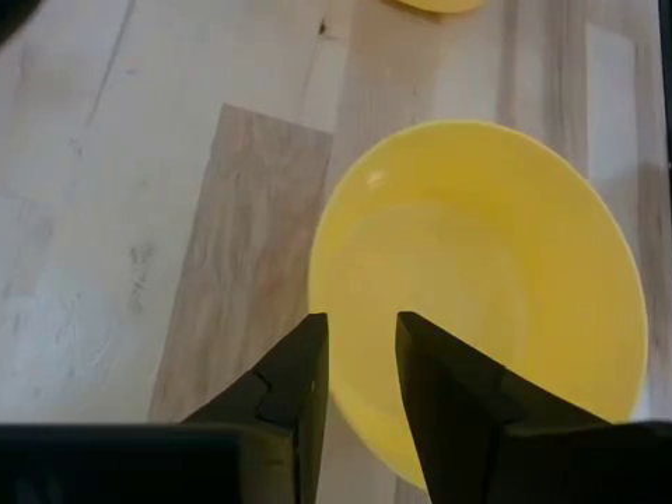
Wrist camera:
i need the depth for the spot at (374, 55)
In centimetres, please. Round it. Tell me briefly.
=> 20 centimetres or so.
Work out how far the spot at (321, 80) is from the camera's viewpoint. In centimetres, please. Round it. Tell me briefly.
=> Somewhere near 19 centimetres.
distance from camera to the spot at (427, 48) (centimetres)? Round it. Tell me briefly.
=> Looks like 21 centimetres.
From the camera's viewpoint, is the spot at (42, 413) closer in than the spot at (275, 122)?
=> yes
